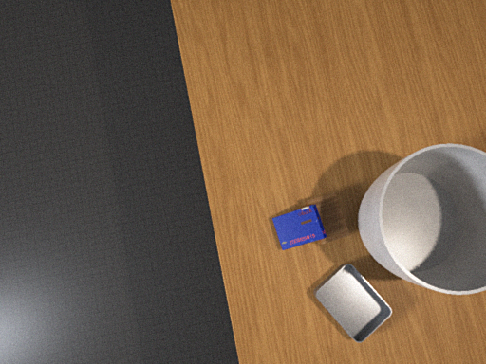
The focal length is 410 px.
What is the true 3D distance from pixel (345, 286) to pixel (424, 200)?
20 centimeters.
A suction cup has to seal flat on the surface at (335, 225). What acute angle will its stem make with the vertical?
0 deg.
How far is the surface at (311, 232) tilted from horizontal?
28 deg.
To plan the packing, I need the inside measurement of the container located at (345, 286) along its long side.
10 centimeters.
